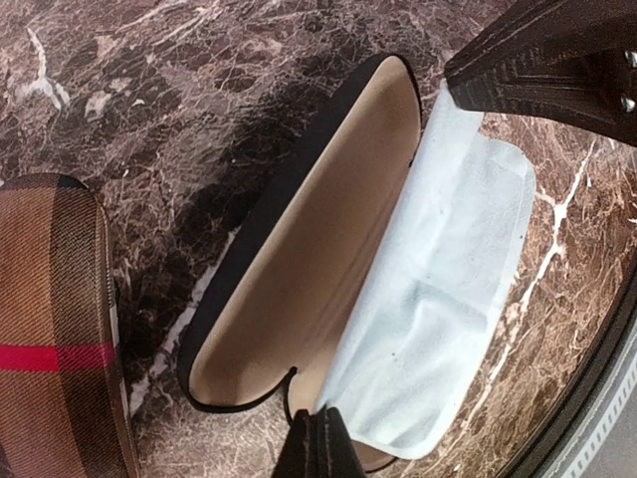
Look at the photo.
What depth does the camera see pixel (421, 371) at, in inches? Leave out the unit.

4.3

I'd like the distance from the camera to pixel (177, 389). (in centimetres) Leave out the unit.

13.8

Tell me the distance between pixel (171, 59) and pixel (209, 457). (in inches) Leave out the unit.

7.7

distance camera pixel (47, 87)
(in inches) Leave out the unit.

5.1

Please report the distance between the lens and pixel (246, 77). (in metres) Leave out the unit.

0.153

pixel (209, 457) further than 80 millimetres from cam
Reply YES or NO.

YES.

